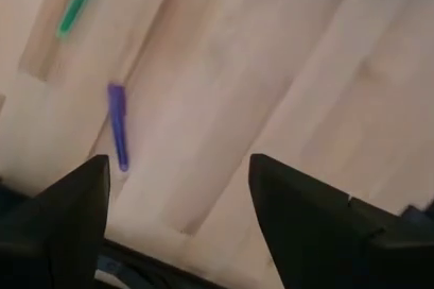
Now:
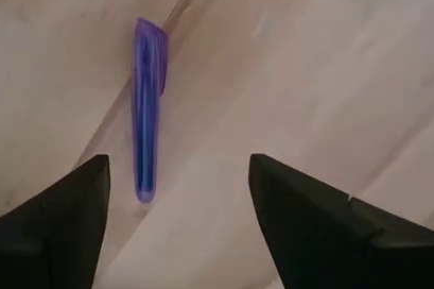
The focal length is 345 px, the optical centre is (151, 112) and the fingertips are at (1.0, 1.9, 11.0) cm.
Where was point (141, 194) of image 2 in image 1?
[122, 167]
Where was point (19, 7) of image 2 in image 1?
[57, 81]
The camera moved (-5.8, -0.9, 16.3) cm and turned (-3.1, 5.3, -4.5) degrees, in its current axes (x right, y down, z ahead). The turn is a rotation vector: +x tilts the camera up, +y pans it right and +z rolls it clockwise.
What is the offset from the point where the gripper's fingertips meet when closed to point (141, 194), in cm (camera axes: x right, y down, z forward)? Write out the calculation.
In image 1: (122, 167)
Lens distortion: small
With the camera's turn undone = (122, 167) rotated by (3.1, -5.3, 4.5) degrees = (86, 145)
Disparity in x = 86 − 141 = -55 px
Pixels from centre = 86 − 151 = -65 px
Depth = (focal length × move right − pixels from centre × move ahead) ÷ disparity = (345 × (-5.8) − (-65) × 16.3) ÷ (-55) = (-2001 − (-1059.5)) ÷ (-55) = -941.5 ÷ (-55) = 17.1 cm
Right of the camera = (x − centre x) × depth ÷ focal length = (141 − 151) × 17.1 ÷ 345 = -0.5 cm
Down from the camera = (y − centre y) × depth ÷ focal length = (194 − 112) × 17.1 ÷ 345 = 4.1 cm
Offset = (right, down, depth) − fingertips = (-0.5, 4.1, 17.1) − (1.0, 1.9, 11.0) = (-1.5, 2.2, 6.1) cm
Between the fingers? no
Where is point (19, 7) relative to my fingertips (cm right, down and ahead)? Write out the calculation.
In image 1: (57, 81)
Lens distortion: small
With the camera's turn undone = (57, 81) rotated by (3.1, -5.3, 4.5) degrees = (25, 52)
Disparity in y = 52 − 7 = 45 px
Pixels from centre = 52 − 112 = -60 px
Depth = (focal length × move down − pixels from centre × move ahead) ÷ disparity = (345 × (-0.9) − (-60) × 16.3) ÷ 45 = (-310.5 − (-978)) ÷ 45 = 667.5 ÷ 45 = 14.8 cm
Right of the camera = (x − centre x) × depth ÷ focal length = (19 − 151) × 14.8 ÷ 345 = -5.7 cm
Down from the camera = (y − centre y) × depth ÷ focal length = (7 − 112) × 14.8 ÷ 345 = -4.5 cm
Offset = (right, down, depth) − fingertips = (-5.7, -4.5, 14.8) − (1.0, 1.9, 11.0) = (-6.7, -6.4, 3.8) cm
Between the fingers? no
